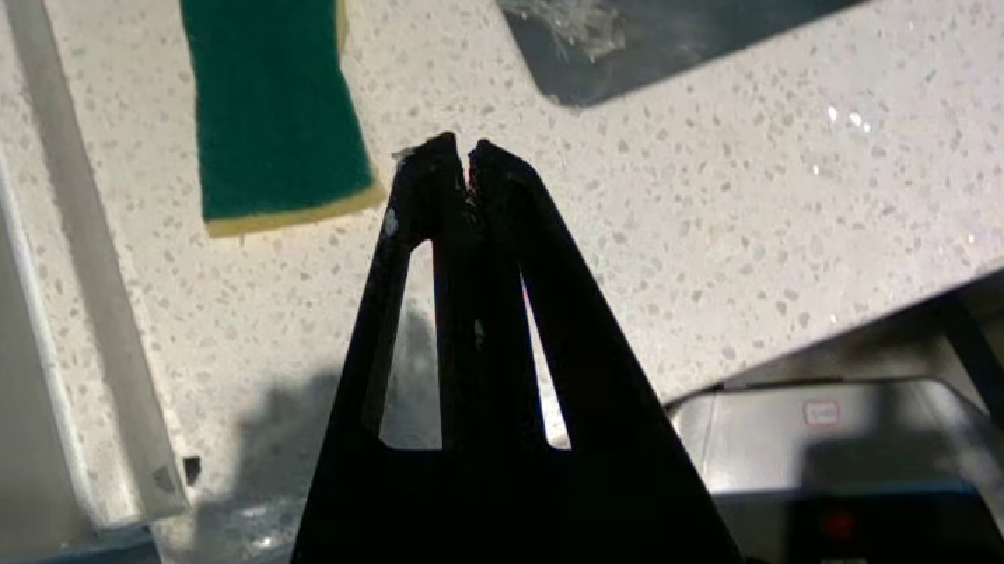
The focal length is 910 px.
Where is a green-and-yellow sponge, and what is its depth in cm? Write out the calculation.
Position in the image: (273, 86)
Opposite edges: (195, 102), (342, 72)
Size in the image = sqrt((342 - 195)**2 + (102 - 72)**2) = 150 px
True size ~ 5.2 cm
Distance = focal length * true size / size in the image = 910 * 5.2 / 150 = 31.5 cm
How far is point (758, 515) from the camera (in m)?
0.89
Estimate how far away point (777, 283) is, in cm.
29.2
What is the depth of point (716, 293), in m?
0.29
